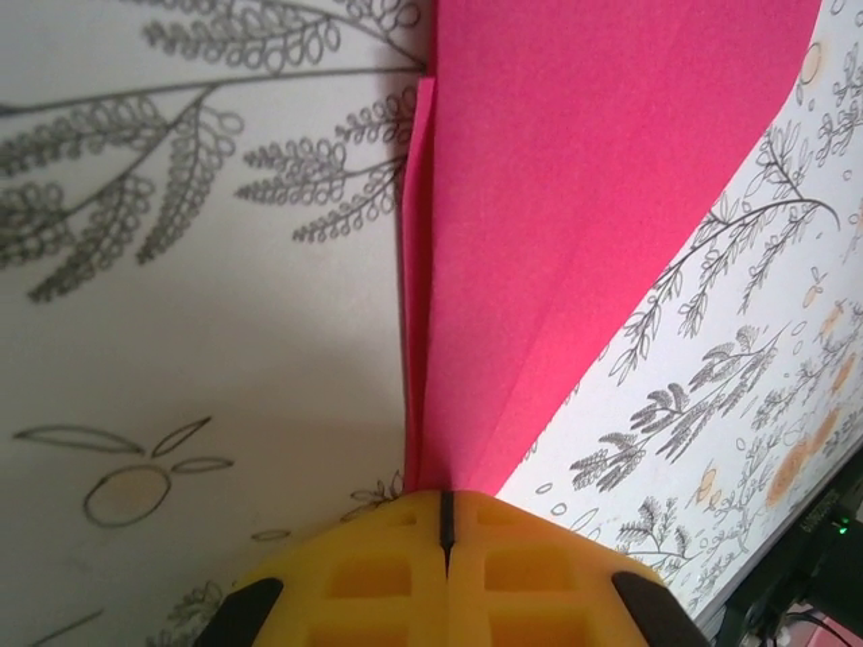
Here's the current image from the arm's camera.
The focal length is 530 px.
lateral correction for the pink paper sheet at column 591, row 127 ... Right.
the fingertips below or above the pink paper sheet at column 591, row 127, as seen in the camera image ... Below.
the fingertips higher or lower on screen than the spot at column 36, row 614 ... Higher.
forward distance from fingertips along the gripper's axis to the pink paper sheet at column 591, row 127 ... 0.013 meters.
